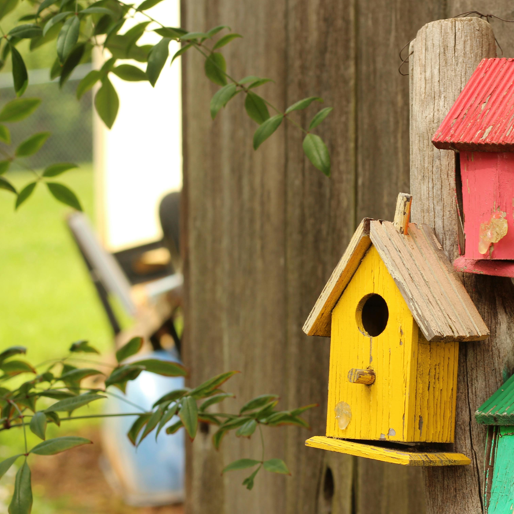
[request] Figure out whether the blue container or the birdhouse located at (393, 345) is nearer the camera.
[reply] The birdhouse
[request] When you look at this photo, can you tell me which of the two, the point at (442, 427) or the point at (366, 158), is positioned farther away from the camera that took it?
[reply] The point at (366, 158)
[request] Distance of the yellow birdhouse roof located at (410, 280) from the lens in mm?
[reply] 940 mm
[request] Estimate the camera's range to the point at (499, 124). Use mm.
[reply] 925 mm
[request] How far from the camera would you say the point at (357, 433) is in mm?
[reply] 980 mm
[request] Work out how far the blue container located at (151, 455) is from the yellow birdhouse roof located at (410, 280). Use mm.
[reply] 2165 mm
